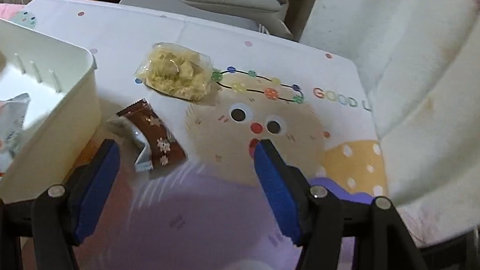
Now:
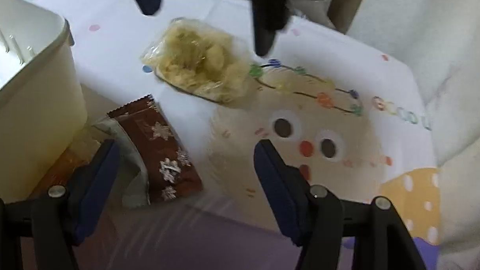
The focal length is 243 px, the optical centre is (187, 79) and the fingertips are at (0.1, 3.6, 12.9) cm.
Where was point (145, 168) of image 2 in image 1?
[148, 144]
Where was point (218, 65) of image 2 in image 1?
[189, 75]
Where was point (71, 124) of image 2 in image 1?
[93, 122]
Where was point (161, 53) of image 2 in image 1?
[148, 70]
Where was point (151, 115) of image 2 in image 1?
[147, 111]
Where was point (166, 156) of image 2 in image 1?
[160, 136]
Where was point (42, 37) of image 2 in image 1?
[65, 64]
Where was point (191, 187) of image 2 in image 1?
[178, 156]
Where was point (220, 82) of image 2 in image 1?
[191, 86]
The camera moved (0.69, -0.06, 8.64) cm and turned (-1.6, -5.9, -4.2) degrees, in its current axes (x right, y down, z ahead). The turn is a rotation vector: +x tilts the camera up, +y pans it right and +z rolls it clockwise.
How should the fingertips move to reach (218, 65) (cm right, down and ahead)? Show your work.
In image 1: (189, 75)
Lens distortion: small
Corrected for the turn = (189, 75) rotated by (1.6, 5.9, 4.2) degrees = (215, 69)
Shift in y = 69 − 65 = 4 px, too small to triangulate
Depth ≈ 19.6 cm
Right of the camera = (x − centre x) × depth / focal length = (218 − 187) × 19.6 / 243 = 2.5 cm
Down from the camera = (y − centre y) × depth / focal length = (65 − 79) × 19.6 / 243 = -1.1 cm
Offset = (right, down, depth) − fingertips = (2.5, -1.1, 19.6) − (0.1, 3.6, 12.9) = (2.4, -4.7, 6.7) cm
Between the fingers? no
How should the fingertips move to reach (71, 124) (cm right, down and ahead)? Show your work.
In image 1: (93, 122)
Lens distortion: large, but it has little effect on this depth
Corrected for the turn = (93, 122) rotated by (1.6, 5.9, 4.2) degrees = (119, 108)
Shift in x = 119 − 71 = 48 px
Pixels from centre = 119 − 187 = -68 px
Depth = (focal length × move right − pixels from centre × move ahead) / shift = (243 × 0.69 − (-68) × 8.64) / 48 = (167.67 − (-587.52)) / 48 = 755.19 / 48 = 15.7 cm
Right of the camera ≈ -8.2 cm
Down from the camera ≈ 3.2 cm
Offset = (right, down, depth) − fingertips = (-8.2, 3.2, 15.7) − (0.1, 3.6, 12.9) = (-8.3, -0.4, 2.8) cm
Between the fingers? no
